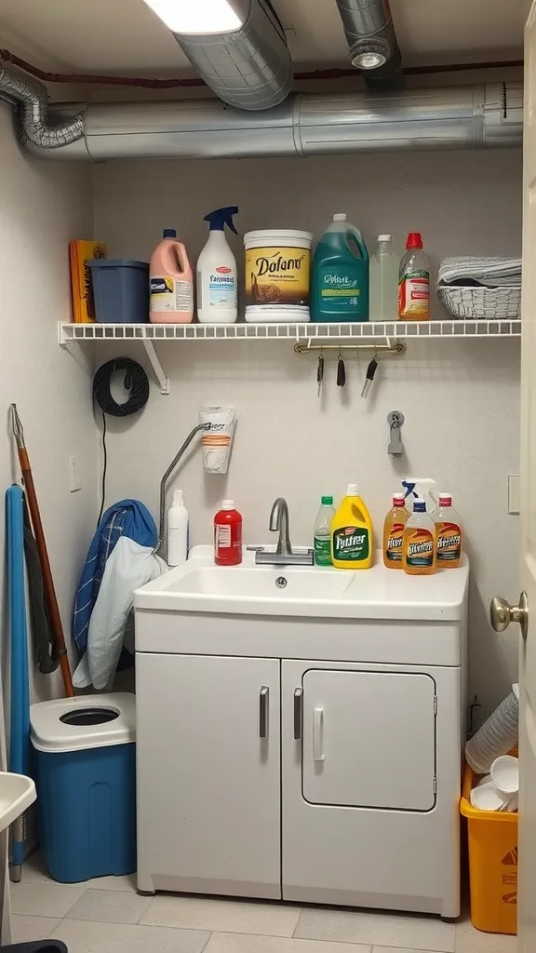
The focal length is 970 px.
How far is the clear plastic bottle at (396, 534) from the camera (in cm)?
288.3
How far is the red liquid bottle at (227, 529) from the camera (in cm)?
296.1
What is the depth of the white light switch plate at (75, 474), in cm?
302.7
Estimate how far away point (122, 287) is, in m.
2.89
